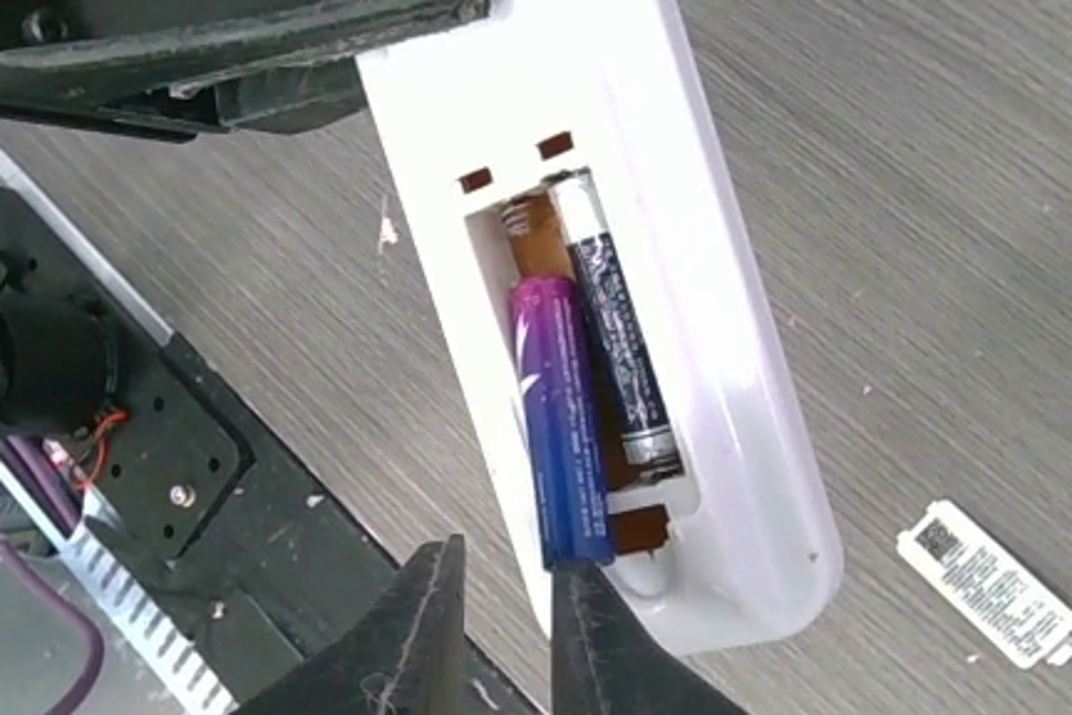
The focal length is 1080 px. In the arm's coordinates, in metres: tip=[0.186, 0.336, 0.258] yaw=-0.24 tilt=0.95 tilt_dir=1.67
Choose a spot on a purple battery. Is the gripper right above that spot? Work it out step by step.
Purple battery: at (552, 420)
Going straight down, the gripper lands at: (815, 497)
Gap right in the image ≈ 0.004 m
Gap up in the image ≈ 0.022 m
Image right, in the arm's axes = (cos(yaw), sin(yaw)) = (cos(-0.24), sin(-0.24)) = (0.971, -0.238)
Image up, in the arm's axes = (-sin(yaw), cos(yaw)) = (0.238, 0.971)
Move = gap right * image right + gap up * image up = 0.004 * (0.971, -0.238) + 0.022 * (0.238, 0.971) = (0.009, 0.020) m
Target = tip + move = (0.186, 0.336) + (0.009, 0.020) = (0.195, 0.356) m
Distance to move = sqrt(0.009^2 + 0.020^2) = 0.022 m
Lined up (within 0.02 m)? 0.022 >= 0.02, so no
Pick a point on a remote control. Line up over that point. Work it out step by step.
Remote control: at (634, 251)
Going straight down, the gripper lands at: (815, 497)
Gap right in the image ≈ 0.016 m, after correcting for the viewing angle (in raw pixels, the point is left of the landing spot)
Gap up in the image ≈ 0.045 m
Image right, in the arm's axes = (cos(yaw), sin(yaw)) = (cos(-0.24), sin(-0.24)) = (0.971, -0.238)
Image up, in the arm's axes = (-sin(yaw), cos(yaw)) = (0.238, 0.971)
Move = gap right * image right + gap up * image up = 0.016 * (0.971, -0.238) + 0.045 * (0.238, 0.971) = (0.026, 0.040) m
Target = tip + move = (0.186, 0.336) + (0.026, 0.040) = (0.212, 0.376) m
Distance to move = sqrt(0.026^2 + 0.040^2) = 0.048 m
Lined up already (within 0.02 m)? 0.048 >= 0.02, so no
